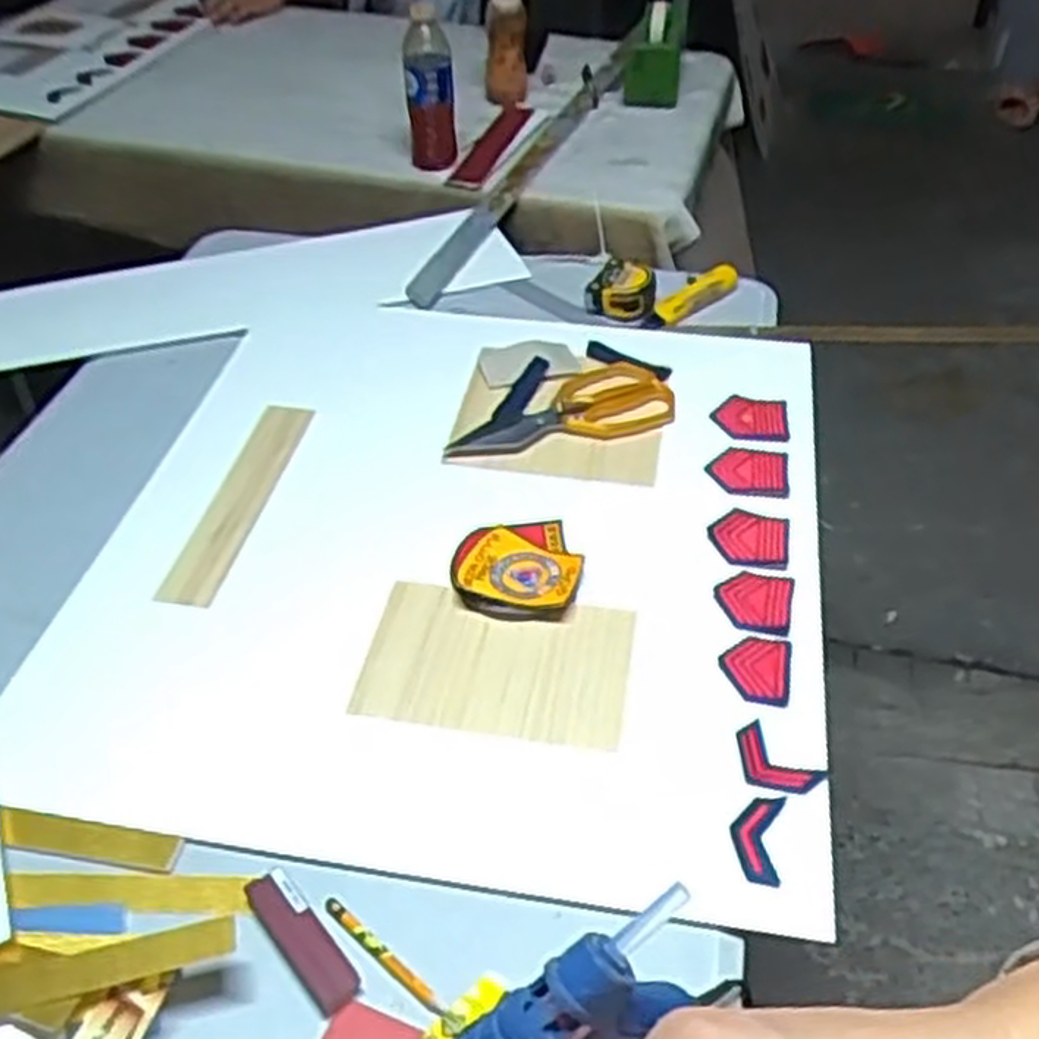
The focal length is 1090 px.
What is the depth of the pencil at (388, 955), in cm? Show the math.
Edges: (325, 901), (451, 1020)
True size across the view ≈ 10.2 cm
Size in pixels = √((451 − 325)² + (1020 − 901)²) = 173 px
Depth = focal length × true size ÷ size in pixels = 1090 × 10.2 ÷ 173 = 64.3 cm
